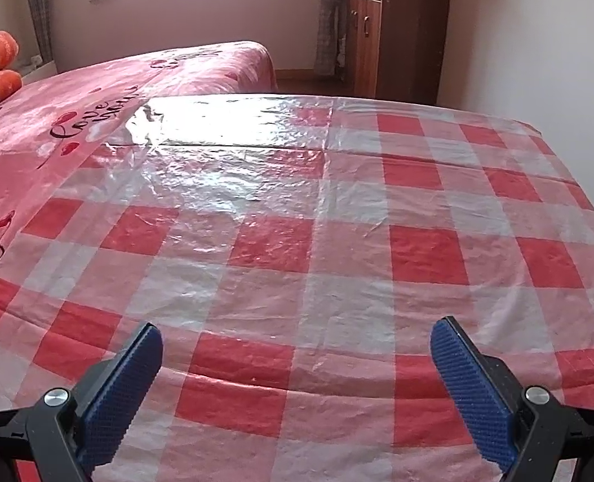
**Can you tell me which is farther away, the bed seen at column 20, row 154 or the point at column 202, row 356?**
Checking the bed seen at column 20, row 154 against the point at column 202, row 356, the farther from the camera turns out to be the bed seen at column 20, row 154.

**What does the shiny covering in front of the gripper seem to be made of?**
It seems to be made of thin, glossy plastic.

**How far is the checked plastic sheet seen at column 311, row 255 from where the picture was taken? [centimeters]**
Looking through the camera, the checked plastic sheet seen at column 311, row 255 is about 24.2 centimeters away.

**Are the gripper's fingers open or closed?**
Open

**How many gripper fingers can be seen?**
Two fingers

